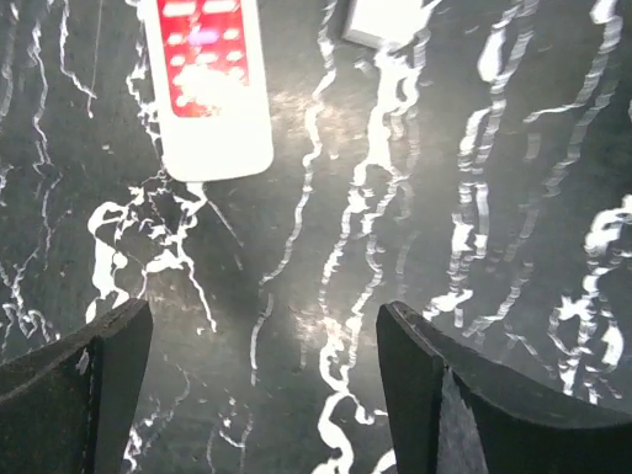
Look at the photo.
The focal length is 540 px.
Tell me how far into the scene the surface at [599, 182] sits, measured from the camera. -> 32.5 cm.
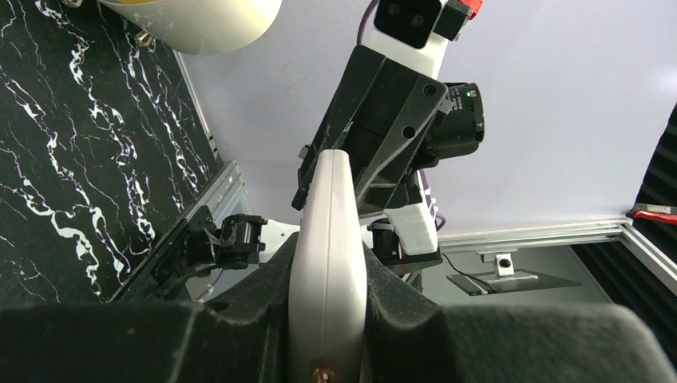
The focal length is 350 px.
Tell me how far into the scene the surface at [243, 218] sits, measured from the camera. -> 58.7 cm.
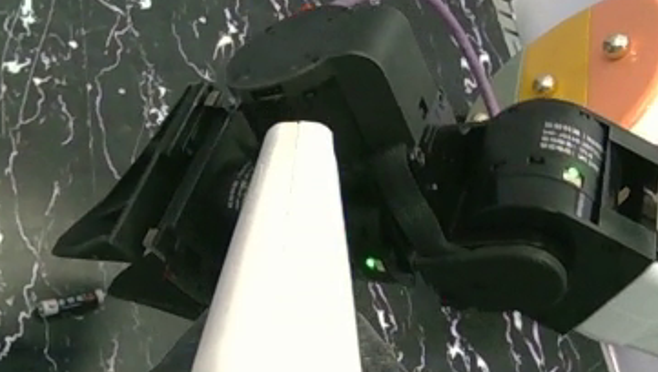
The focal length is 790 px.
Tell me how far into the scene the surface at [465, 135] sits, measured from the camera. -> 34.8 cm.
